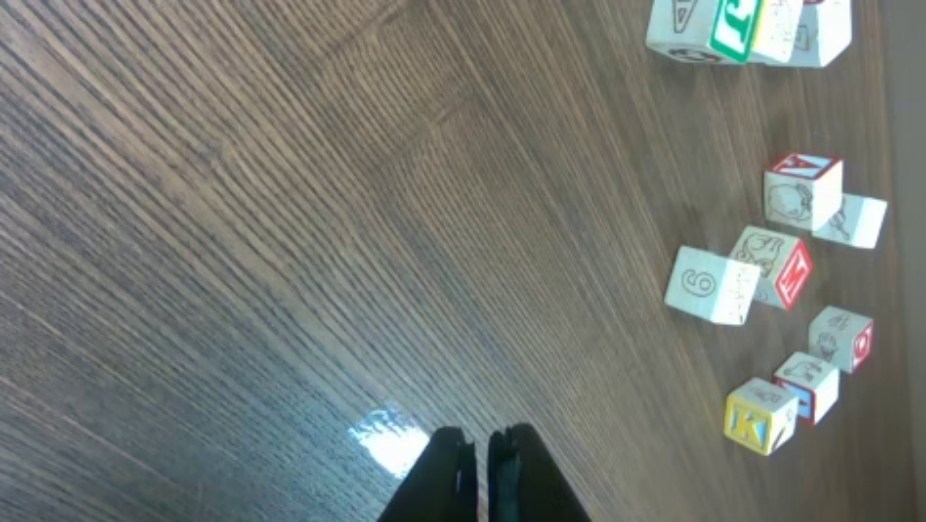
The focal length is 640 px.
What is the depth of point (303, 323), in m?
0.192
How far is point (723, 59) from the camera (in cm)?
25.2
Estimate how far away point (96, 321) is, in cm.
15.6
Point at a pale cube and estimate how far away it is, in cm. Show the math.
Location: (758, 421)
Endpoints: (726, 399), (791, 431)
Size in pixels = √((791 − 726)² + (431 − 399)²) = 72 px
Real size ≈ 4.1 cm
Distance from the camera = focal length × real size / size in pixels = 640 × 4.1 / 72 = 36.4 cm
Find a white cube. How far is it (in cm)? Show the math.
Location: (712, 286)
Endpoints: (670, 275), (751, 299)
Size in pixels = √((751 − 670)² + (299 − 275)²) = 84 px
Real size ≈ 3.8 cm
Distance from the camera = focal length × real size / size in pixels = 640 × 3.8 / 84 = 29.0 cm
